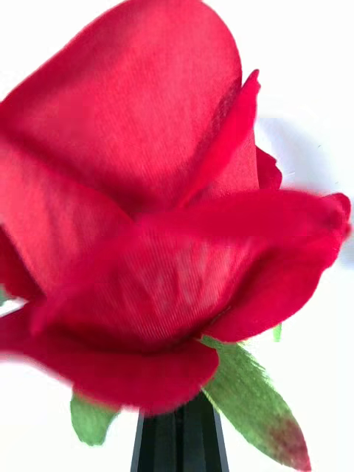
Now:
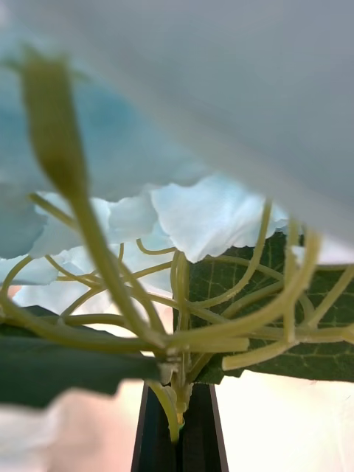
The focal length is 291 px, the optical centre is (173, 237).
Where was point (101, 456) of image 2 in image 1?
out of view
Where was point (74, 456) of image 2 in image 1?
out of view
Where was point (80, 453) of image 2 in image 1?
out of view
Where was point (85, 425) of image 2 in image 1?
out of view
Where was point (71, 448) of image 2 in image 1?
out of view
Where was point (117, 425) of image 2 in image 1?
out of view
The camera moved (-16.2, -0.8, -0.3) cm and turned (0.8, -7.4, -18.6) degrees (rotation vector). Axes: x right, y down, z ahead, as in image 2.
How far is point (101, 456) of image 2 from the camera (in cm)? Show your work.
In image 1: out of view, so can't triangulate
Depth: about 19.2 cm
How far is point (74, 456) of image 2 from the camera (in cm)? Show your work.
In image 1: out of view, so can't triangulate
Depth: about 19.9 cm
